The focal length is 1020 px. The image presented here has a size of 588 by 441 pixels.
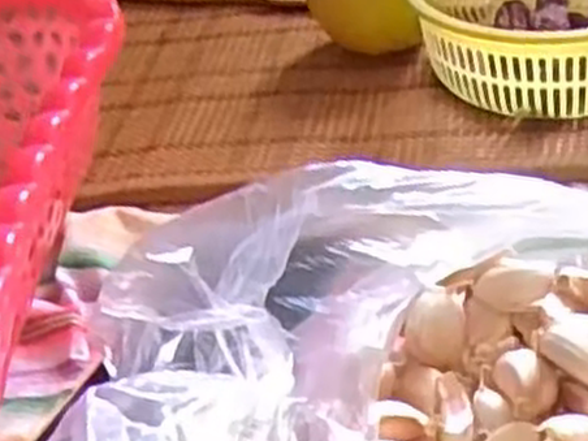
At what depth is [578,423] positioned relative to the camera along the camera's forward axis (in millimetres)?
309

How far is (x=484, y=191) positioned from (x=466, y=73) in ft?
0.73

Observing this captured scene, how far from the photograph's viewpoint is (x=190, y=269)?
31.7 centimetres

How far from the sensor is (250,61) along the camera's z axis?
59.9cm

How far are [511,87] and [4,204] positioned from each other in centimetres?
25.0

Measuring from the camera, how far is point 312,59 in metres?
0.59

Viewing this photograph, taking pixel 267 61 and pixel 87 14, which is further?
pixel 267 61

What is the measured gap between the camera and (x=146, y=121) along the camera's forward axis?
0.57m

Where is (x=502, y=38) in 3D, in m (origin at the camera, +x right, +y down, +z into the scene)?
(0.101, -0.089, 0.490)

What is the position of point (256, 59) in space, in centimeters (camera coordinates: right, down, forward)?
(-2.0, -9.2, 60.1)

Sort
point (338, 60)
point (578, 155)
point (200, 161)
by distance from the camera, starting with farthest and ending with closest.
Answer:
point (338, 60) → point (200, 161) → point (578, 155)

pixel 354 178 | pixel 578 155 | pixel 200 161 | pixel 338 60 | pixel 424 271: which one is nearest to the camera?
pixel 354 178

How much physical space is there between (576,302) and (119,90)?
0.33m

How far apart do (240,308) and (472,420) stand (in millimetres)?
88

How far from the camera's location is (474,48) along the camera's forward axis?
49.5cm

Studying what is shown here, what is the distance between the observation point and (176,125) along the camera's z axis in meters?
0.56

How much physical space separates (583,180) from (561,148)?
2.4cm

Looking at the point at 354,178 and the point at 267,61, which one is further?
the point at 267,61

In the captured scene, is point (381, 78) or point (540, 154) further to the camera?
point (381, 78)

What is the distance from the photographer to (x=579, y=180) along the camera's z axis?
0.46 meters

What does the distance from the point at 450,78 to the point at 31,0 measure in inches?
8.02

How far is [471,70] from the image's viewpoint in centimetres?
50.8

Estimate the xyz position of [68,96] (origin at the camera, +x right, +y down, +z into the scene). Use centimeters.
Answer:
(-8.7, -4.8, 42.2)
